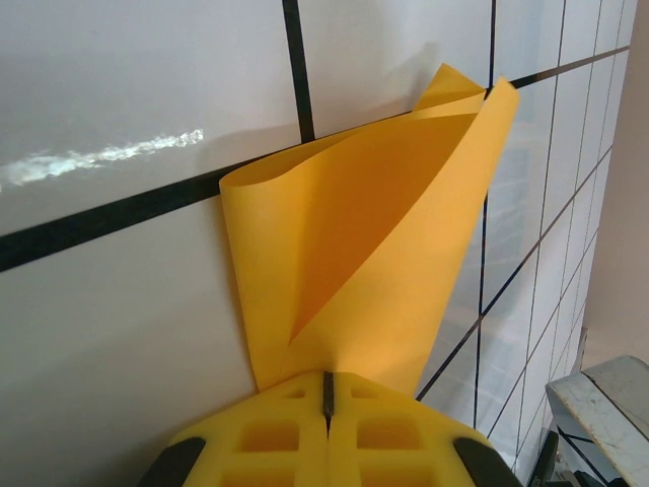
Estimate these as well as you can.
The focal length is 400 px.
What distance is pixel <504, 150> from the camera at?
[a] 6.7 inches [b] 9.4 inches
[a]
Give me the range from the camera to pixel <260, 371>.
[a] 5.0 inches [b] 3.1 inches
[b]
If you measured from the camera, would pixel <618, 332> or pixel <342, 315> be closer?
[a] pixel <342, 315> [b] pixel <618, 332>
[a]
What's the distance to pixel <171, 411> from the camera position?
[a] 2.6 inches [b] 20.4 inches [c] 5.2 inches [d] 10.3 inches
[a]
